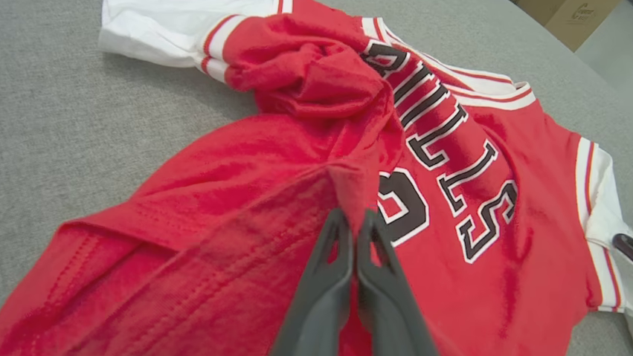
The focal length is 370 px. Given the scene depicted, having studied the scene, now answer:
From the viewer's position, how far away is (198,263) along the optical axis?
0.411 ft

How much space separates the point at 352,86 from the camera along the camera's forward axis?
0.561 ft

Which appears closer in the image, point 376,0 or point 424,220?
point 424,220

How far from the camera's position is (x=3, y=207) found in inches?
5.70

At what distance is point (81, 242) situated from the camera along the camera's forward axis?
134 mm

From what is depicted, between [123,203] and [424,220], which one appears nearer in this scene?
[123,203]

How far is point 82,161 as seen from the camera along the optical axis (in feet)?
0.540

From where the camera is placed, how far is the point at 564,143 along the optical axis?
0.278 metres

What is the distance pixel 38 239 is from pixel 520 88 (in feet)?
1.052

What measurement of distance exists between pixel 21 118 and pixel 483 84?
29.3 cm

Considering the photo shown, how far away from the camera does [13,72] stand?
18.4cm

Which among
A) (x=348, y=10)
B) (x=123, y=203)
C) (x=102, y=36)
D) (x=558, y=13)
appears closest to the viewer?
(x=123, y=203)

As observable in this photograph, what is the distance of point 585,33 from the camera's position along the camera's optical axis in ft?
3.520

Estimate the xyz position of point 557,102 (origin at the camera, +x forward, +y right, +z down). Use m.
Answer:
(0.332, 0.229, -0.072)

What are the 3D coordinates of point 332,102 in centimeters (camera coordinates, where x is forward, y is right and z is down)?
(17.9, 0.8, -3.7)

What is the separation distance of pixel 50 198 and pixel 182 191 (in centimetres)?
5.3

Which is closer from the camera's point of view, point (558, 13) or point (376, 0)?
point (376, 0)

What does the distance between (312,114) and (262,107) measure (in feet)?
0.114

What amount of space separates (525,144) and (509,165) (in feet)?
0.141

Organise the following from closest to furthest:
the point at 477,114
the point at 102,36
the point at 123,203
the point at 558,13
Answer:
the point at 123,203
the point at 102,36
the point at 477,114
the point at 558,13

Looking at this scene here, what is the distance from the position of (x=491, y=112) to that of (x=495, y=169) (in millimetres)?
66

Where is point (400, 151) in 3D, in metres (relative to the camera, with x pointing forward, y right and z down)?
(0.198, 0.046, -0.014)

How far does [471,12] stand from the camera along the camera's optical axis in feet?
1.290
